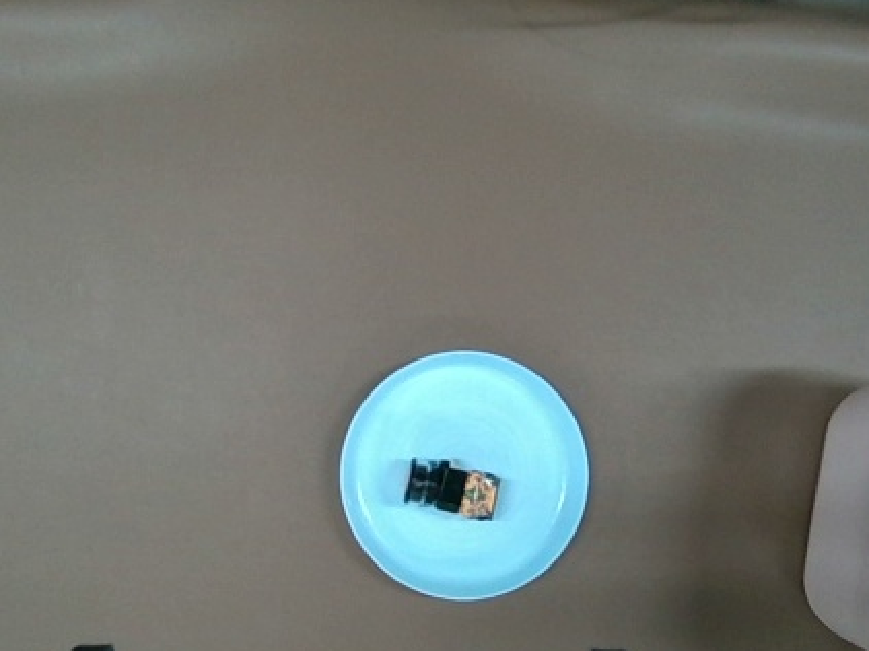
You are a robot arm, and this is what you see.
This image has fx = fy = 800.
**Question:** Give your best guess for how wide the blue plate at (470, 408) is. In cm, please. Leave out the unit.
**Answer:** 18.7

